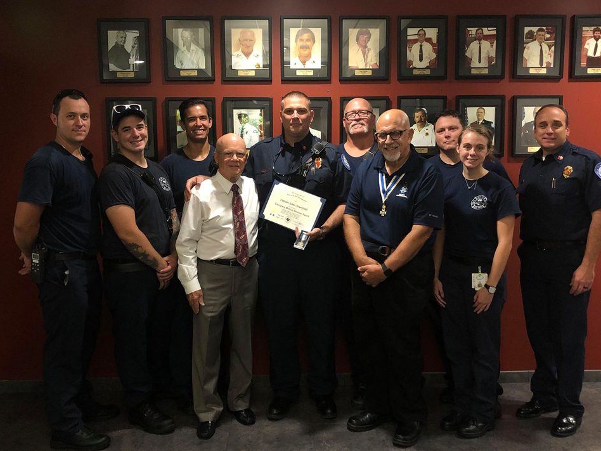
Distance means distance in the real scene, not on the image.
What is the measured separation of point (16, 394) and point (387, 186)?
3.28 meters

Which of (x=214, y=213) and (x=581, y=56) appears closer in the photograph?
(x=214, y=213)

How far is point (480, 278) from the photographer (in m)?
2.78

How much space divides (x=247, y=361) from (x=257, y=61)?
7.16 feet

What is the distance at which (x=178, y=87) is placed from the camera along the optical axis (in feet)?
11.5

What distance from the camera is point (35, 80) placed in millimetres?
3438

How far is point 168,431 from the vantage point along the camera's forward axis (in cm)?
296

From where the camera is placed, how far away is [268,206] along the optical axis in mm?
2924

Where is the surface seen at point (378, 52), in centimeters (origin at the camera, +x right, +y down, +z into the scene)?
(59, -130, 351)

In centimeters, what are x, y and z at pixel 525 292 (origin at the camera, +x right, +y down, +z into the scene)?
(152, 45, 312)

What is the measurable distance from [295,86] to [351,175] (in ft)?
3.04

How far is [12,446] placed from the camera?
2.87 meters

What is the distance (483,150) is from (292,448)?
7.00ft

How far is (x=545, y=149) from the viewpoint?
2.98 m

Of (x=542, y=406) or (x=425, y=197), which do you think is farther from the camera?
(x=542, y=406)

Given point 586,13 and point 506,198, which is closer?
point 506,198

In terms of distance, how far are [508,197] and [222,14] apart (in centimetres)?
241

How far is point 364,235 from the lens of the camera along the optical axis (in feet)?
9.23

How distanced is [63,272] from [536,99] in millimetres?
3536

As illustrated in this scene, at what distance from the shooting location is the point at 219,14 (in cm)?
347

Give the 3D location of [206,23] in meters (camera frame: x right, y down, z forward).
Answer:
(-0.70, -1.50, 3.45)
